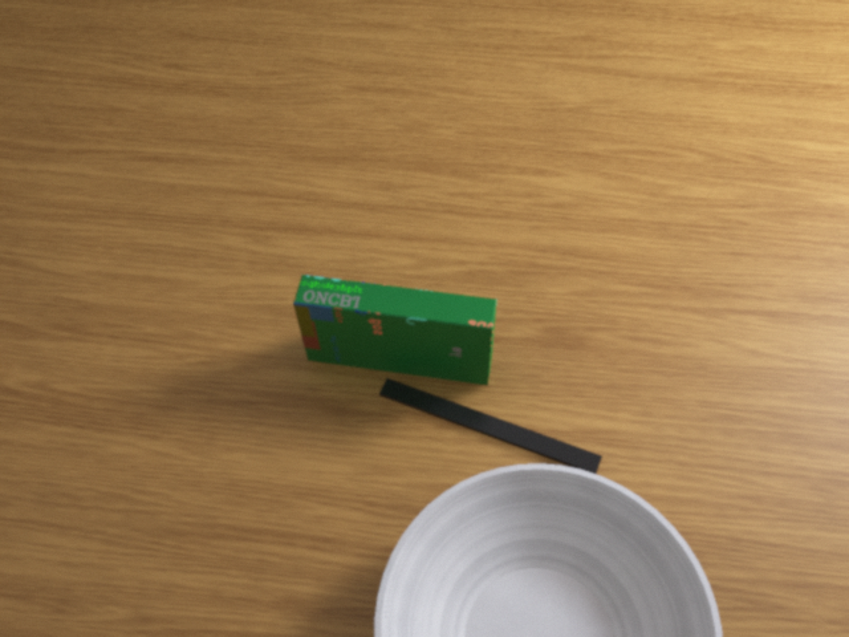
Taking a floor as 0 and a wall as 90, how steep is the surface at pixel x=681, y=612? Approximately 44°.
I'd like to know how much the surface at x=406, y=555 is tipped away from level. Approximately 54°.
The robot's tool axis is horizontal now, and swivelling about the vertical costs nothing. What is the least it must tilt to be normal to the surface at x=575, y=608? Approximately 90°.
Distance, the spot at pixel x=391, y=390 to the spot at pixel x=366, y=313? Approximately 6.4 centimetres.
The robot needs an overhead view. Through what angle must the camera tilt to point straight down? Approximately 34°.
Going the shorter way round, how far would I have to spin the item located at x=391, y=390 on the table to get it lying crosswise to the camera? Approximately 23°.
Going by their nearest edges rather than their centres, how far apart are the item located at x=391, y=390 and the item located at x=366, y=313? Approximately 0.6 centimetres.
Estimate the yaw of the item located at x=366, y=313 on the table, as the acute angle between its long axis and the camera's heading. Approximately 78°.
